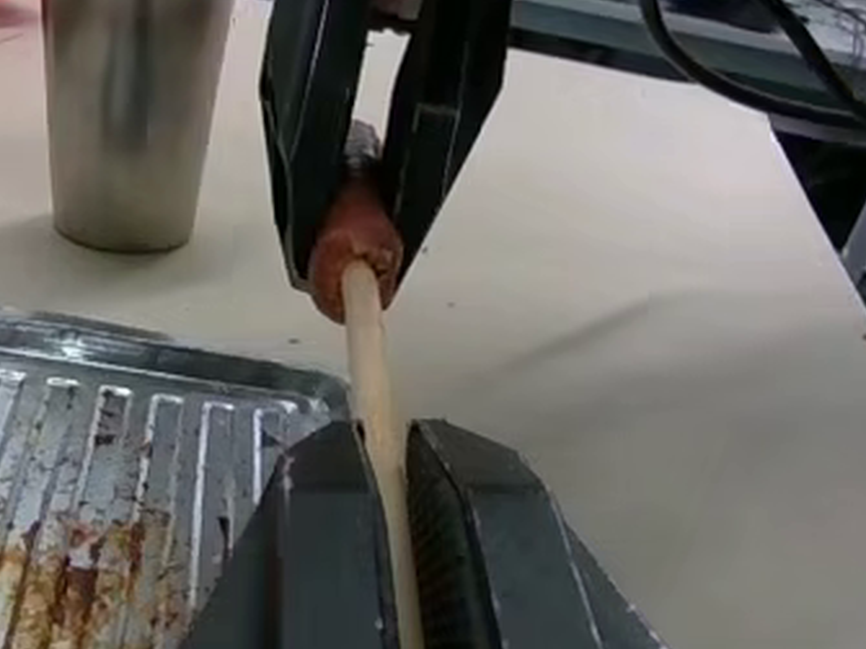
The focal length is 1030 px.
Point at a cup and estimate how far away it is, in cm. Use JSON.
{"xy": [135, 89], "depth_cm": 29.7}
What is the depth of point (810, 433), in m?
0.291
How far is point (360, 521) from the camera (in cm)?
7.5
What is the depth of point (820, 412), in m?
0.303
